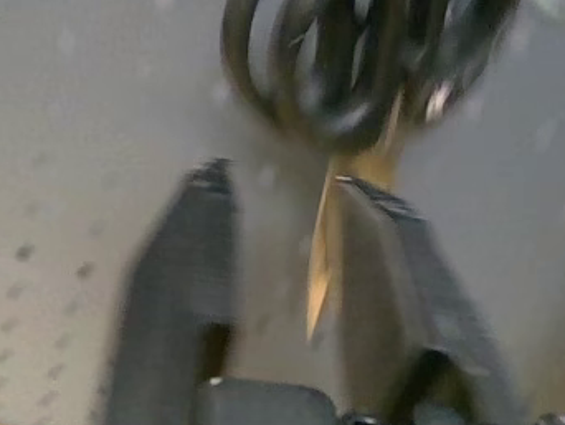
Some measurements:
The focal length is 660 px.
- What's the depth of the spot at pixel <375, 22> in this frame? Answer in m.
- 0.129 meters
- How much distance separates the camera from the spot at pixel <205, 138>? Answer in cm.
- 19.5 centimeters
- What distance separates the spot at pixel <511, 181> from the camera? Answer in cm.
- 20.1 centimeters
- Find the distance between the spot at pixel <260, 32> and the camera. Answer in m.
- 0.168 meters
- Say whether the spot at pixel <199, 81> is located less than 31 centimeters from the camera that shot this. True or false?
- true
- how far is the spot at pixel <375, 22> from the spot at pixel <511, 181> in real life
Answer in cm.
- 9.2 centimeters
